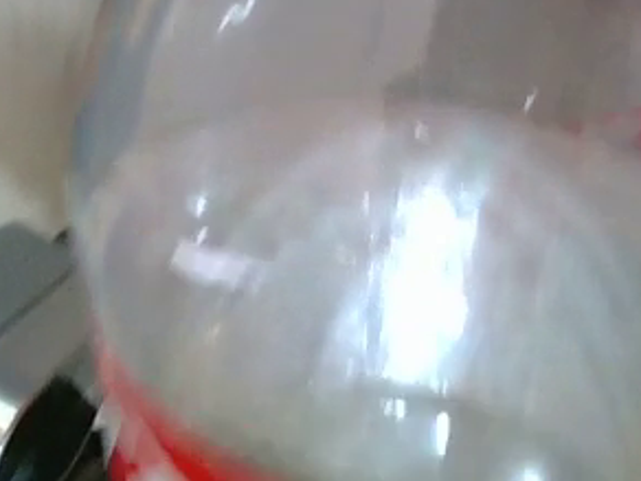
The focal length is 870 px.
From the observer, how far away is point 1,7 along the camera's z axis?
630 millimetres

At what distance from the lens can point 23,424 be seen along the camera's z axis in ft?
0.353

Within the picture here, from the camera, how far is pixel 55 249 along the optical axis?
132 millimetres

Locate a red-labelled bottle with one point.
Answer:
(437,367)

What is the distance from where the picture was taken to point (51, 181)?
0.688 meters

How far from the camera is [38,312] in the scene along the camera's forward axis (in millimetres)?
119

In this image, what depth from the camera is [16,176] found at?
26.38 inches

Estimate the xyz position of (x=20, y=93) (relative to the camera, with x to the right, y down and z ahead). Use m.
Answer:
(-0.221, -0.107, 0.655)

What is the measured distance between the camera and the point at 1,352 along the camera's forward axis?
0.360 ft

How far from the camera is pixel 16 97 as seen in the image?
2.147ft
